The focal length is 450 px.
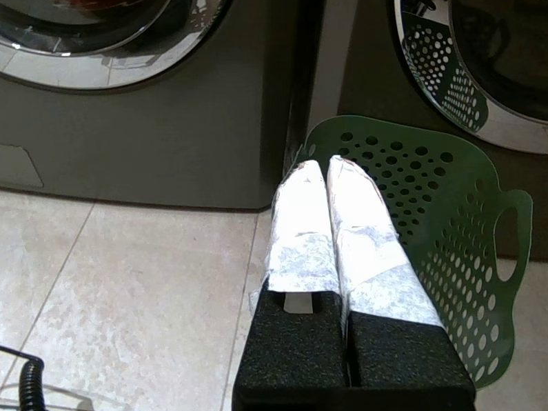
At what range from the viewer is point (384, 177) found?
29.16 inches

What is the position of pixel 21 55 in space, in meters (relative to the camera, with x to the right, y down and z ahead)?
(-0.368, -0.219, 0.653)

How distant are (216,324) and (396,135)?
1.442 feet

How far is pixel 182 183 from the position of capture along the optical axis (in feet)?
2.83

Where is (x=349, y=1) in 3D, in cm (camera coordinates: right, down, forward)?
(9.6, -25.7, 55.1)

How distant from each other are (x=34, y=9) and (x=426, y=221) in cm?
68.8

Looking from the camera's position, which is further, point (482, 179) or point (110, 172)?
point (110, 172)

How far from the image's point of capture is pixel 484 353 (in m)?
0.52

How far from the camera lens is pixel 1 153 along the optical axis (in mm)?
837

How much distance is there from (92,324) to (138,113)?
0.37 meters

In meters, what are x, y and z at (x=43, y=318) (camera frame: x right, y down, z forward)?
(-0.393, 0.191, 0.780)

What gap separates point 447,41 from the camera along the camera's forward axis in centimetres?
55.1

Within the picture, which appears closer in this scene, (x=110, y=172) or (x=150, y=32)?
(x=150, y=32)

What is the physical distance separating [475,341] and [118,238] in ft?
2.15

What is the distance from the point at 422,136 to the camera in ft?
2.19

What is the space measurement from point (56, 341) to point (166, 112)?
419 mm

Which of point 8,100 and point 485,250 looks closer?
point 485,250

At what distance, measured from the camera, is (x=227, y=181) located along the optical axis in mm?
855

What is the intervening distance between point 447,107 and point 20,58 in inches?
24.51

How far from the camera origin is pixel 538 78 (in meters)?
0.59

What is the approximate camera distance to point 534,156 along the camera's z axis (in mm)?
673
